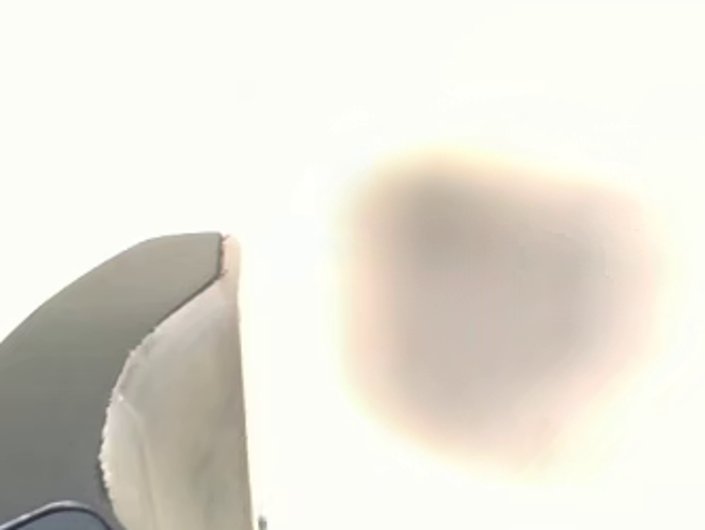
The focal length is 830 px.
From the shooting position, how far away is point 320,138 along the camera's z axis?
257 millimetres

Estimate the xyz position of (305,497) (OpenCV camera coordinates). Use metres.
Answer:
(-0.018, 0.088, 0.311)

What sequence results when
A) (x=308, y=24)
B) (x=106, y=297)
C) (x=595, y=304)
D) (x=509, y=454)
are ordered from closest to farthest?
(x=106, y=297) < (x=308, y=24) < (x=595, y=304) < (x=509, y=454)

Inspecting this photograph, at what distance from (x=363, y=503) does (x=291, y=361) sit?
0.213 feet

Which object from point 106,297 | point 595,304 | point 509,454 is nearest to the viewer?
point 106,297

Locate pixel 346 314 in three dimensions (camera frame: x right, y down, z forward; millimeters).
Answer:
(-3, 17, 280)

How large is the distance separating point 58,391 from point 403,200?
0.189 meters

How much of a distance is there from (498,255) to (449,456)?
0.255 ft

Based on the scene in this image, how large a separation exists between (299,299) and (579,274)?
8.8 centimetres

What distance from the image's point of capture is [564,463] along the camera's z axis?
29.6 cm

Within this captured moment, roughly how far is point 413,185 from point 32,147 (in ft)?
0.408

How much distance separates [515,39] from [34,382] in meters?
0.192

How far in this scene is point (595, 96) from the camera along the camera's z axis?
0.247 meters

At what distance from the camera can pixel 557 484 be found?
0.299 meters

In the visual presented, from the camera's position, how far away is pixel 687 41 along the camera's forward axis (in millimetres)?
240

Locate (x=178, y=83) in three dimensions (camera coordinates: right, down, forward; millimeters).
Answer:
(-53, -55, 253)

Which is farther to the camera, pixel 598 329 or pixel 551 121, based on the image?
pixel 598 329

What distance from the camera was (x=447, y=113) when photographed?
0.251 metres

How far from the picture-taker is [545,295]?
0.891 feet

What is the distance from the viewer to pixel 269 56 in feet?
0.813

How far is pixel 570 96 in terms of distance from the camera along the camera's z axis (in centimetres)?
24.7

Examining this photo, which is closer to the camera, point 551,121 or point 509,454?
point 551,121

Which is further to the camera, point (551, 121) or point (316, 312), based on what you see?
point (316, 312)
